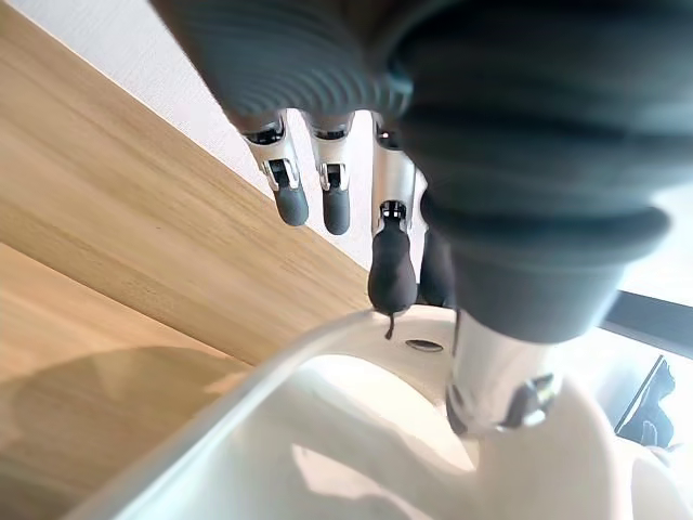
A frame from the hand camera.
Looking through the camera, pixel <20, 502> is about 63 mm away.
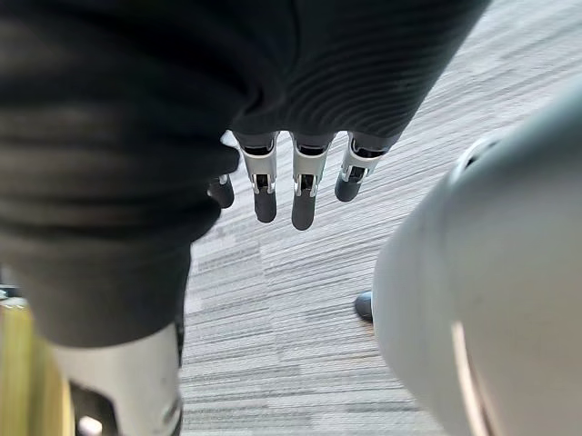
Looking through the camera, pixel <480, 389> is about 123 mm away.
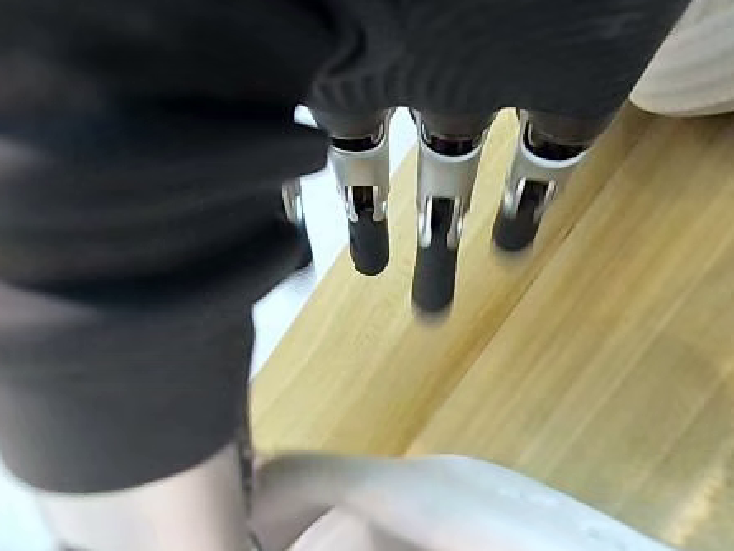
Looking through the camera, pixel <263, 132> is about 51 mm away.
